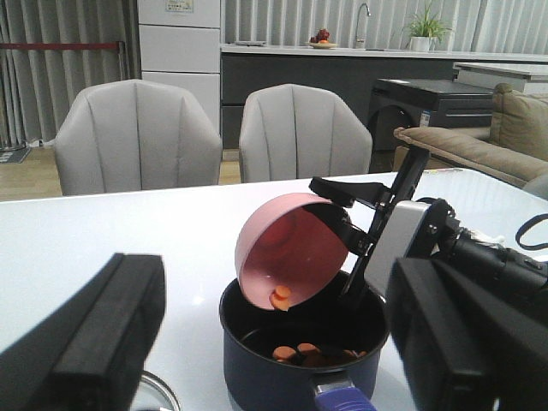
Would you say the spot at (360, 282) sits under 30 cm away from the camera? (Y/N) N
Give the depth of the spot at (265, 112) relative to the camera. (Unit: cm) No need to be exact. 139 cm
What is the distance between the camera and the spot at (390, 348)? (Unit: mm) 490 mm
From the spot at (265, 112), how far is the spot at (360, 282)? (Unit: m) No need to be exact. 1.07 m
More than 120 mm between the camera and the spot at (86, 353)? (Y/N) N
